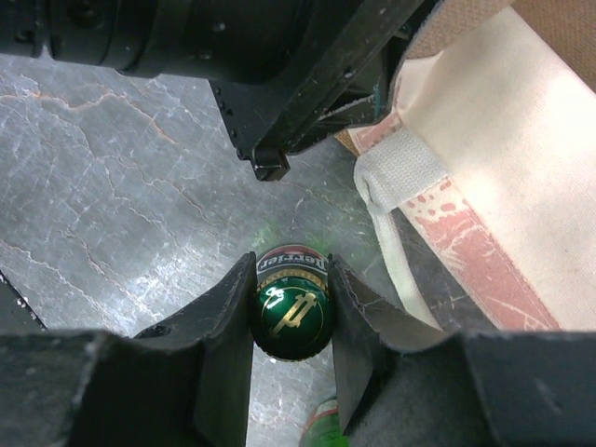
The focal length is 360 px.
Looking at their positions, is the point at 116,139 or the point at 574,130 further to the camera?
the point at 116,139

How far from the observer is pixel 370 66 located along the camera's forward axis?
5.40 inches

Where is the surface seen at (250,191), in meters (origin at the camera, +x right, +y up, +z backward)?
(-0.040, 0.028, -0.303)

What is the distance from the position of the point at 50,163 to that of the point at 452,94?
1.052 ft

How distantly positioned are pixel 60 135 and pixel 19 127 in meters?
0.04

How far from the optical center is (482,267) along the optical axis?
160 mm

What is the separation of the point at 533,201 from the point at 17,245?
14.70 inches

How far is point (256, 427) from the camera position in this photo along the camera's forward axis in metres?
0.28

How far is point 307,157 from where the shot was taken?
30.3cm

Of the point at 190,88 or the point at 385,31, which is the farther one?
the point at 190,88

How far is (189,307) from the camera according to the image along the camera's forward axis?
0.09 m

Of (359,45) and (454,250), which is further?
(454,250)

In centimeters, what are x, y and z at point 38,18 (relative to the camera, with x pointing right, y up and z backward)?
(-4.7, 3.8, -6.6)

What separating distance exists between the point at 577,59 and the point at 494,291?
19.2 cm

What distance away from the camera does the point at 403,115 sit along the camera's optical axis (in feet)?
0.65

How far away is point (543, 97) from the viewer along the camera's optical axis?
15.1 cm

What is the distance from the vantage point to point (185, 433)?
0.06 meters
